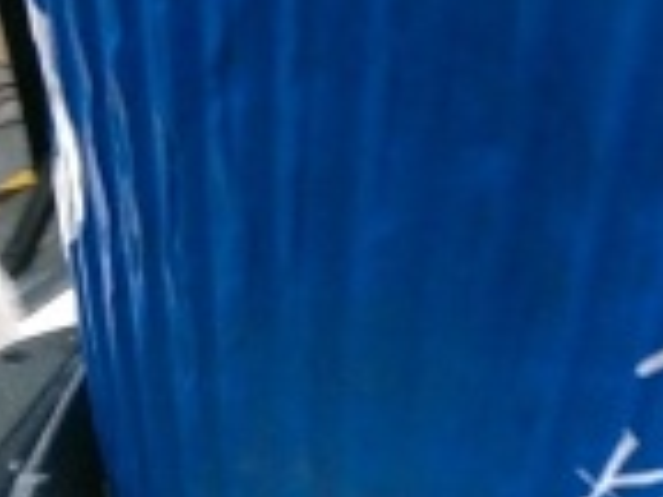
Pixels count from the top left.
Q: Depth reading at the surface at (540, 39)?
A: approximately 46 mm
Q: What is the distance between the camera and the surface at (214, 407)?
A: approximately 62 mm
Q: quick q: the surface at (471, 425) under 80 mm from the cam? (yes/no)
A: yes
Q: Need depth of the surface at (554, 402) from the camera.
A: approximately 55 mm
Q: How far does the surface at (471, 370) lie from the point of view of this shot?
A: approximately 54 mm
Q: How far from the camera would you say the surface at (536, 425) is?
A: approximately 55 mm
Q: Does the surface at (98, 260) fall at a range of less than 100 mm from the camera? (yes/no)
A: yes
